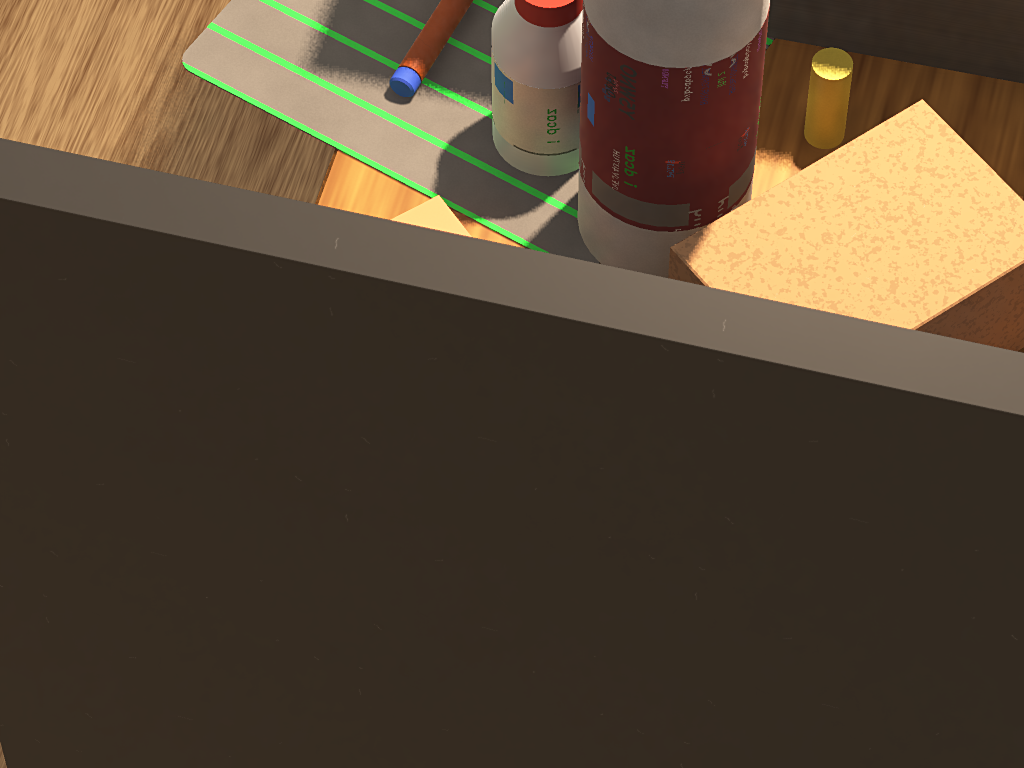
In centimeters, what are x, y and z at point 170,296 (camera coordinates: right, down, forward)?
(-9.7, -2.5, 98.1)

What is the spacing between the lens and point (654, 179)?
144.5 centimetres

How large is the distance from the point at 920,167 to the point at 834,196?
0.131 ft

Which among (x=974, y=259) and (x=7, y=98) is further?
(x=7, y=98)

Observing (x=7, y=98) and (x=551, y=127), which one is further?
(x=7, y=98)

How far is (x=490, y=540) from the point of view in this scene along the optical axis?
1046mm

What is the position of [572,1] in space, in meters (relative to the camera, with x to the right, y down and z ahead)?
(0.026, -0.162, 1.463)

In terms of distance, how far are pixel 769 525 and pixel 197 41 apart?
0.657 metres

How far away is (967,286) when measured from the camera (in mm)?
1420

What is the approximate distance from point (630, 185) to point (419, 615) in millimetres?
400

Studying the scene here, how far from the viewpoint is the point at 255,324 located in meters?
0.981

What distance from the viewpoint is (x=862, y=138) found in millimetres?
1463

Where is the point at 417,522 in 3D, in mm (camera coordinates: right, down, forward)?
(-29, 42, 1048)

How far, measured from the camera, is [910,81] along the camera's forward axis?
157.3 cm

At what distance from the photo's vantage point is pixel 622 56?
1.389 meters

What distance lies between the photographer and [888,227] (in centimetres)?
143.7

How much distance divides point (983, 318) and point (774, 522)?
0.467m

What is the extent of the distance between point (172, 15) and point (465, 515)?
179.6cm

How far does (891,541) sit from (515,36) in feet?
1.771

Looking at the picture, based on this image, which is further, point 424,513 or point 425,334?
point 424,513

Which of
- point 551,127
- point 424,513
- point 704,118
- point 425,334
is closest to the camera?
point 425,334

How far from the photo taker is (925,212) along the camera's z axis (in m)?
1.441

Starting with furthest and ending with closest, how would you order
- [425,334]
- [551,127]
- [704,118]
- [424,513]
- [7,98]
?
[7,98] → [551,127] → [704,118] → [424,513] → [425,334]
